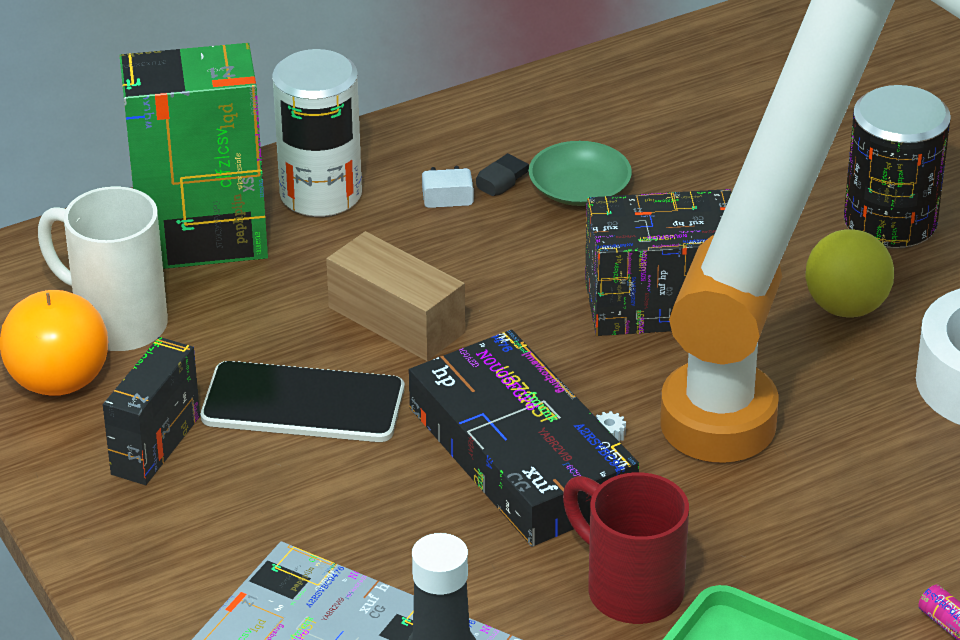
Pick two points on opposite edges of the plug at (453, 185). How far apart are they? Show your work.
True size ≈ 4.0 cm
Opposite edges: (422, 187), (472, 185)
Size in the image = √((472 - 422)² + (187 - 185)²) = 50 px
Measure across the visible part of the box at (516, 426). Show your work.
True size ≈ 9.6 cm
Opposite edges: (466, 471), (564, 384)
Size in the image = √((564 - 466)² + (471 - 384)²) = 131 px
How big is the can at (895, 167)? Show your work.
True size ≈ 12.6 cm
Opposite edges: (886, 247), (905, 86)
Size in the image = √((905 - 886)² + (247 - 86)²) = 162 px
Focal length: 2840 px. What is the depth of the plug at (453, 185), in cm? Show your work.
Depth = focal length · true size / size in the image = 2840 · 4.0 / 50 = 227.2 cm
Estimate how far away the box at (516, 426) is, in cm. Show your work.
Depth = focal length · true size / size in the image = 2840 · 9.6 / 131 = 208.1 cm
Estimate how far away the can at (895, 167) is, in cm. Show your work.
Depth = focal length · true size / size in the image = 2840 · 12.6 / 162 = 220.9 cm
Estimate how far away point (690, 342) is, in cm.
198.0
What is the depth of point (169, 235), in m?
2.195
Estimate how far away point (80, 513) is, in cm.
200.1
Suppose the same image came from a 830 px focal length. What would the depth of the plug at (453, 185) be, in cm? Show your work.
Depth = focal length · true size / size in the image = 830 · 4.0 / 50 = 66.4 cm
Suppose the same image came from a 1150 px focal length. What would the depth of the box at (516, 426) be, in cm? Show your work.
Depth = focal length · true size / size in the image = 1150 · 9.6 / 131 = 84.3 cm
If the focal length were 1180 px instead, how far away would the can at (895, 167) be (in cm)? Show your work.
Depth = focal length · true size / size in the image = 1180 · 12.6 / 162 = 91.8 cm
